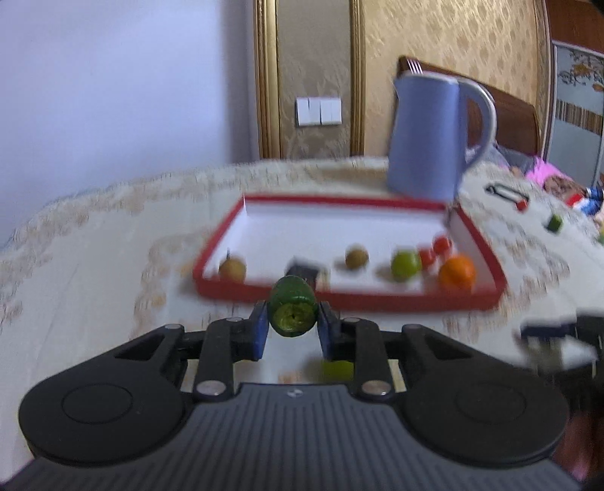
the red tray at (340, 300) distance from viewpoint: 23.7 cm.
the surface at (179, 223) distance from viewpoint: 40.6 cm.
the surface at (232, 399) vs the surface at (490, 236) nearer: The surface at (232, 399).
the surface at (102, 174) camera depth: 74.7 cm.
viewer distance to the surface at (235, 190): 50.6 cm.
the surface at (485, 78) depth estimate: 123.1 cm.
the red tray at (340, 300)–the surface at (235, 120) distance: 81.5 cm.
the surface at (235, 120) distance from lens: 87.4 cm.
